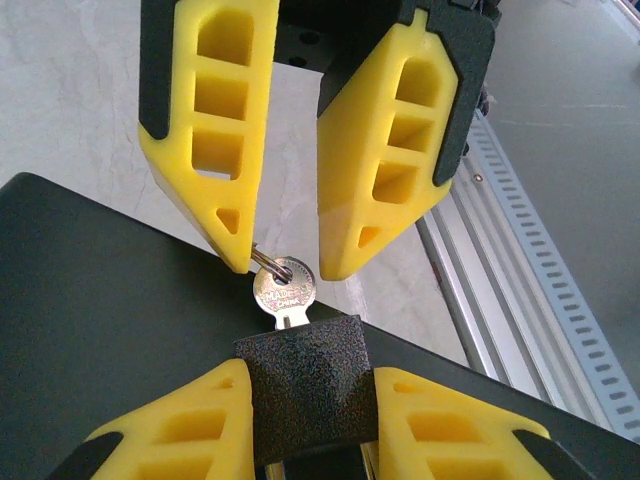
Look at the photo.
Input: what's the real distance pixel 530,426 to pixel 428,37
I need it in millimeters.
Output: Roughly 82mm
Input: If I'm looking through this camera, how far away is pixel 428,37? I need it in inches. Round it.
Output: Roughly 4in
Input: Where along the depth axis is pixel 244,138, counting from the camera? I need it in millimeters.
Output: Roughly 84mm
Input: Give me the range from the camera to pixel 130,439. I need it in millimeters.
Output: Roughly 61mm
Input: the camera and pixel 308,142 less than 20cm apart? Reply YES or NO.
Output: NO
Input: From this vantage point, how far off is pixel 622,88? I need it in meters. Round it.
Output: Roughly 0.56m
